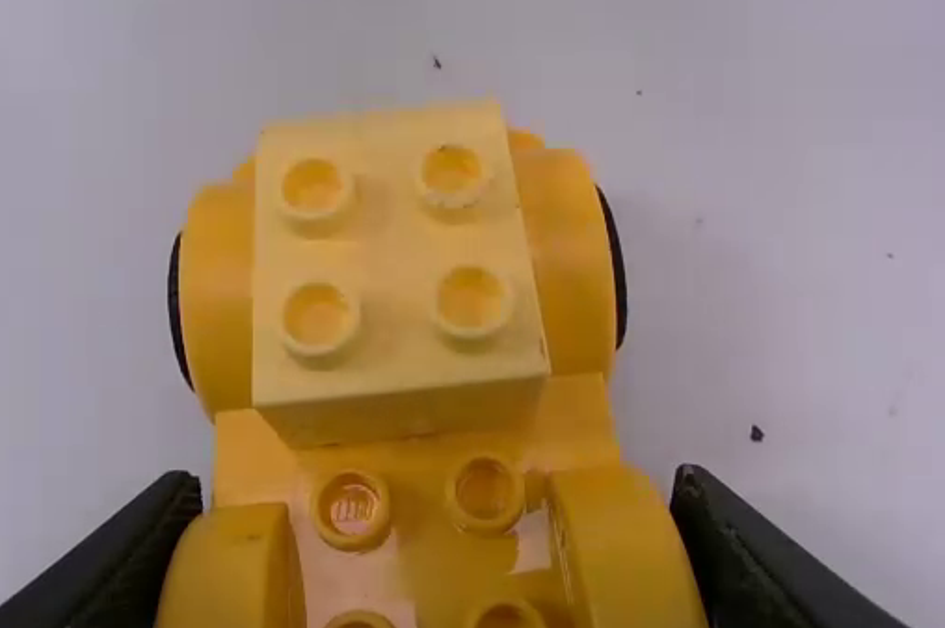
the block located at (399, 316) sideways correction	left 0.004 metres
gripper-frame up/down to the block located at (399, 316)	up 0.033 metres
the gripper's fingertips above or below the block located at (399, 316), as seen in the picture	below
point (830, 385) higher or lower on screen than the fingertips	higher
